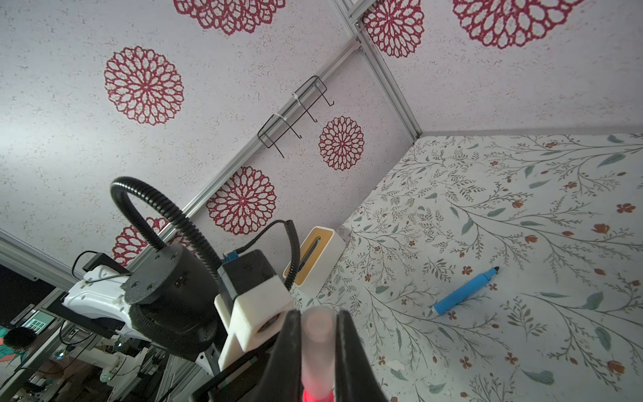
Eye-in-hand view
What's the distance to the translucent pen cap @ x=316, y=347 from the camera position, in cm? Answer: 7.4 cm
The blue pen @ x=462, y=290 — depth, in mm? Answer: 368 mm
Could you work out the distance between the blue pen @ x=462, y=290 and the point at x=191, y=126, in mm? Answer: 711 mm
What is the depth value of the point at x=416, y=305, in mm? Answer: 414 mm
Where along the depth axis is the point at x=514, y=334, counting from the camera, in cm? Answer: 30.1 cm
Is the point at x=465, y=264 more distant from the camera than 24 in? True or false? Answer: False
